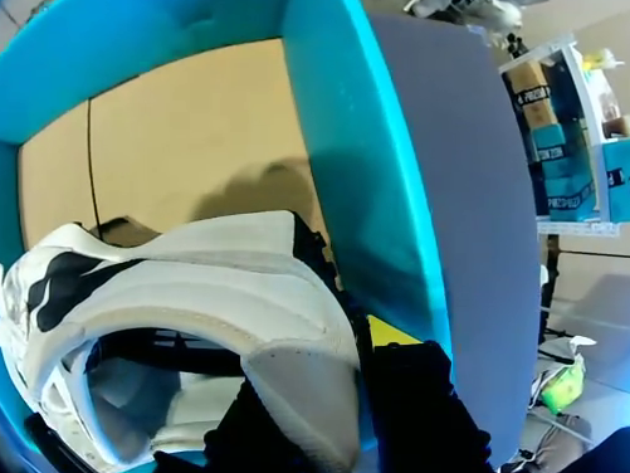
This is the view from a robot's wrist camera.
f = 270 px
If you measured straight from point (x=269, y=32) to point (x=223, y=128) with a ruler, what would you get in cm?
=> 10
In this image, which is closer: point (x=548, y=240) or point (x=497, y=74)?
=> point (x=497, y=74)
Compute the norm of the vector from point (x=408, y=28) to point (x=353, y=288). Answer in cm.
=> 31
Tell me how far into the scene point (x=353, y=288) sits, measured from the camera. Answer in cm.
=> 21
